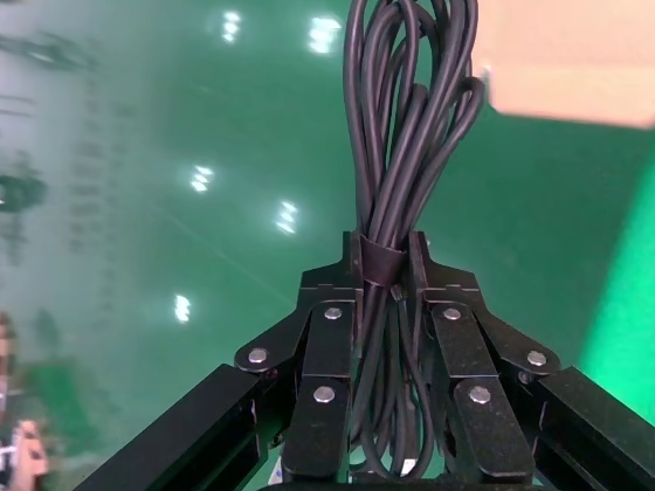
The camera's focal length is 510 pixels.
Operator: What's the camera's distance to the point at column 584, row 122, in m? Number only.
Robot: 0.427
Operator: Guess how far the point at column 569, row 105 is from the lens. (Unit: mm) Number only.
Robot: 427
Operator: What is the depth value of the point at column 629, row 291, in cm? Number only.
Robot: 40.5
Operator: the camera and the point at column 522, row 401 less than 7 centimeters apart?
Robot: No
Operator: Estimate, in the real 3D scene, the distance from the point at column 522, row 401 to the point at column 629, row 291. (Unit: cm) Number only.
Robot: 36.5
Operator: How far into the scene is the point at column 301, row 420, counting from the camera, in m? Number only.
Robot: 0.089
